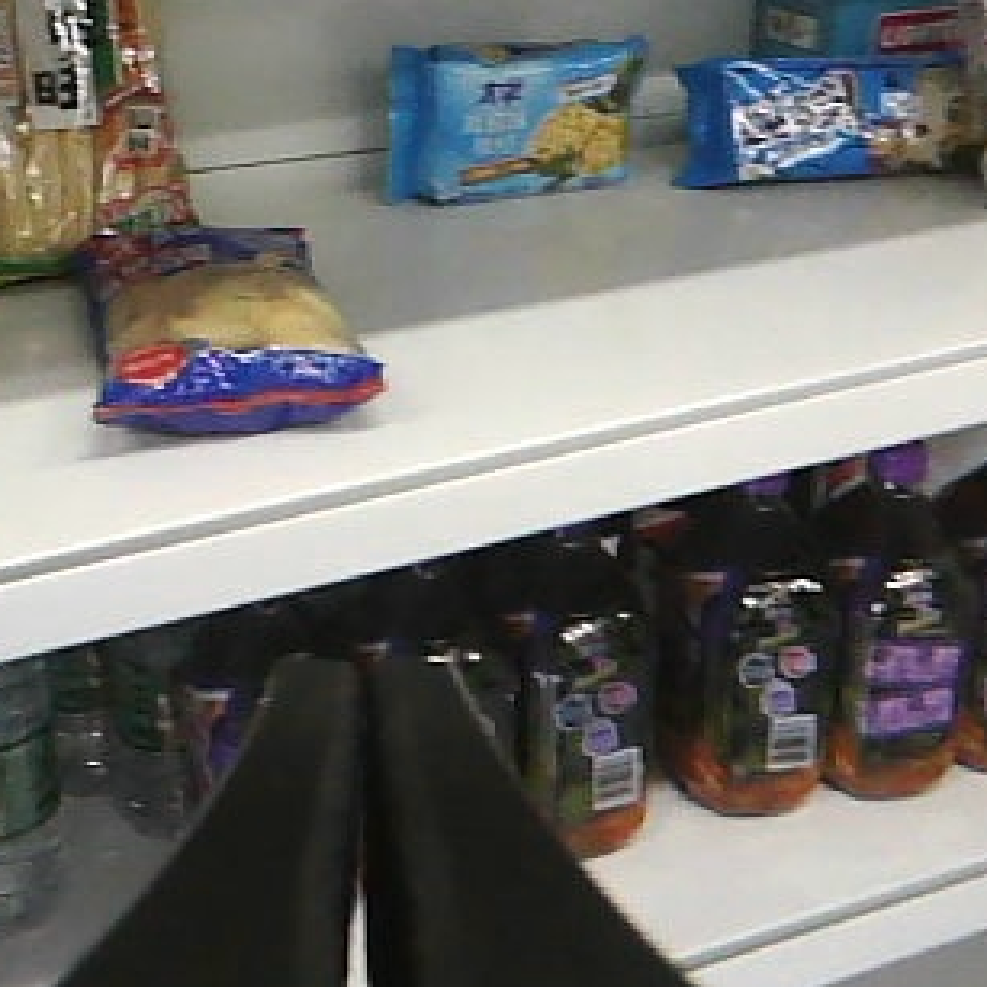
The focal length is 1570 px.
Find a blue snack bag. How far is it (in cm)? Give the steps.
Location: (490, 123)
Edge pixels: (390, 125), (628, 115)
Size in the image = sqrt((628 - 390)**2 + (125 - 115)**2) = 238 px
Real size ~ 14.0 cm
Depth = focal length * real size / size in the image = 1570 * 14.0 / 238 = 92.4 cm
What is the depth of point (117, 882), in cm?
81.8
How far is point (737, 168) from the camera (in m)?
0.92
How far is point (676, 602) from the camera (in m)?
0.85
